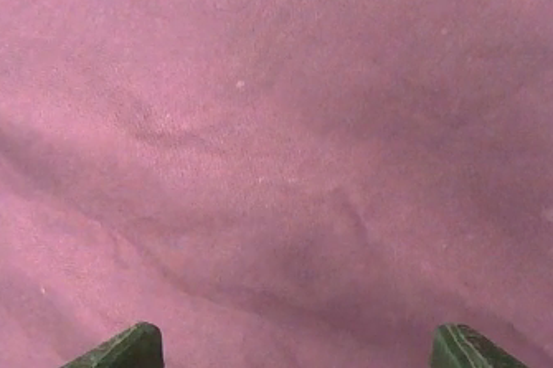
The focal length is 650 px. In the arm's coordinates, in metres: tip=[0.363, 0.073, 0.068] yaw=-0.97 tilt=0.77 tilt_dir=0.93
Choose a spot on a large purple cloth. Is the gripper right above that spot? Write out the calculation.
Large purple cloth: pixel (293, 114)
Spot straight below the gripper: (348, 292)
Offset right in the picture ≈ -0.017 m
Offset up in the picture ≈ 0.053 m
Picture right, in the arm's axes = (cos(yaw), sin(yaw)) = (cos(-0.97), sin(-0.97)) = (0.565, -0.825)
Picture up, in the arm's axes = (-sin(yaw), cos(yaw)) = (0.825, 0.565)
Move = offset right × picture right + offset up × picture up = -0.017 × (0.565, -0.825) + 0.053 × (0.825, 0.565) = (0.034, 0.044) m
Target = tip + move = (0.363, 0.073) + (0.034, 0.044) = (0.397, 0.117) m
Length of the move = √(0.034² + 0.044²) = 0.056 m
Lined up (within 0.02 m)? 0.056 ≥ 0.02, so no
